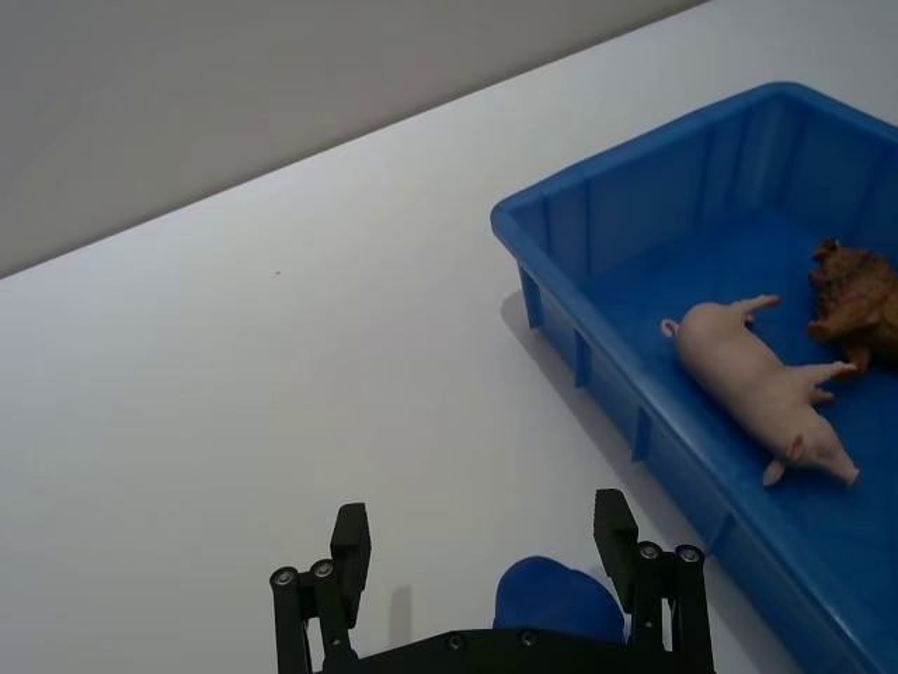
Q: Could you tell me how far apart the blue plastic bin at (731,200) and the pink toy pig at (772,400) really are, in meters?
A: About 0.148 m
